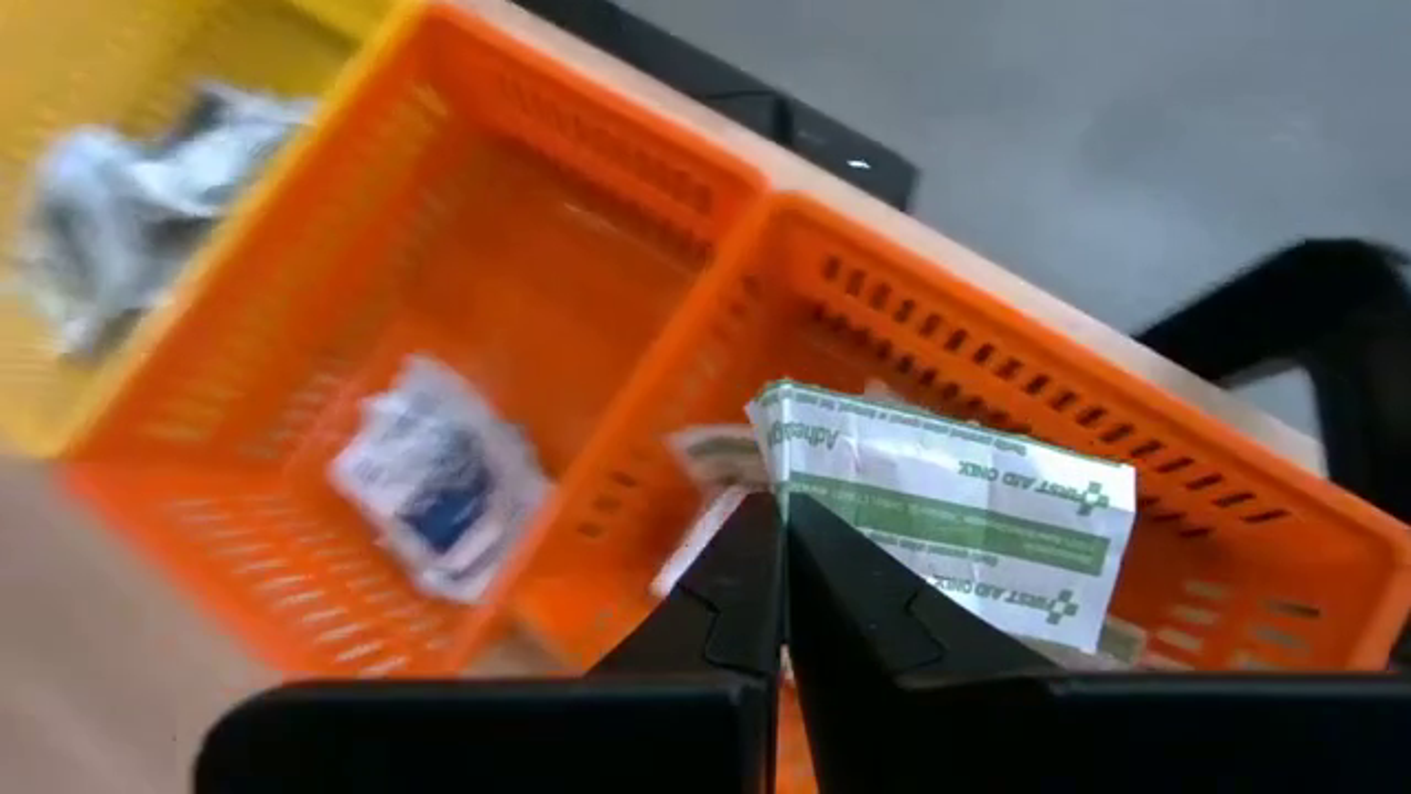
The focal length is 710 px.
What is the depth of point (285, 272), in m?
0.193
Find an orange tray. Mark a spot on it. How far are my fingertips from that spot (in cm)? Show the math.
Where the fingertips would meet: pixel (789, 517), depth ≈ 10.9 cm
Orange tray: pixel (488, 228), depth ≈ 23.4 cm
Ahead = object depth - fingertip depth = 23.4 - 10.9 = 12.5 cm
Right of the fingertips ≈ -8.7 cm
Down from the fingertips ≈ -7.4 cm
Straight-line distance = √(ahead² + right² + down²) = √(12.5² + (-8.7)² + (-7.4)²) = 16.9 cm
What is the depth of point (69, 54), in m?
0.219
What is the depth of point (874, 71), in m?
1.130
